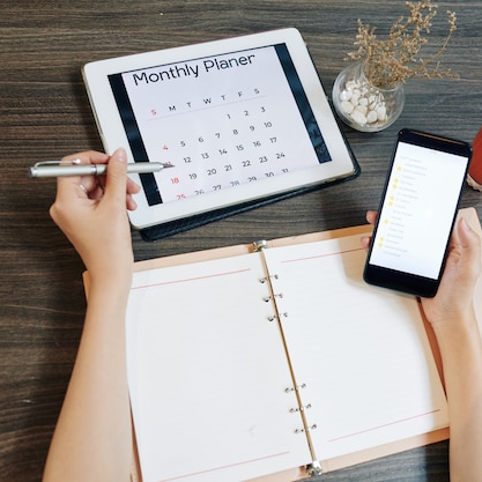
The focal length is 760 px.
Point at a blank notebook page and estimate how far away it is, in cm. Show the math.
Position in the image: (354, 350)
Edges: (303, 244), (398, 438)
Size in pixels = sqrt((398 - 303)**2 + (438 - 244)**2) = 216 px
Real size ~ 19.3 cm
Distance = focal length * real size / size in pixels = 760 * 19.3 / 216 = 67.9 cm
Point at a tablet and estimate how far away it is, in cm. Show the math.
Position in the image: (220, 123)
Edges: (95, 116), (340, 132)
Size in pixels = sqrt((340 - 95)**2 + (132 - 116)**2) = 246 px
Real size ~ 23.2 cm
Distance = focal length * real size / size in pixels = 760 * 23.2 / 246 = 71.7 cm
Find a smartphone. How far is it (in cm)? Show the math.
Position in the image: (417, 213)
Edges: (398, 290), (437, 135)
Size in pixels = sqrt((437 - 398)**2 + (290 - 135)**2) = 160 px
Real size ~ 14.5 cm
Distance = focal length * real size / size in pixels = 760 * 14.5 / 160 = 68.9 cm
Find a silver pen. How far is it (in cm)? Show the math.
Position in the image: (88, 168)
Edges: (28, 170), (172, 167)
Size in pixels = sqrt((172 - 28)**2 + (170 - 167)**2) = 144 px
Real size ~ 11.8 cm
Distance = focal length * real size / size in pixels = 760 * 11.8 / 144 = 62.3 cm
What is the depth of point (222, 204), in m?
0.69
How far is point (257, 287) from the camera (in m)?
0.68
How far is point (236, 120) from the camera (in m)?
0.72
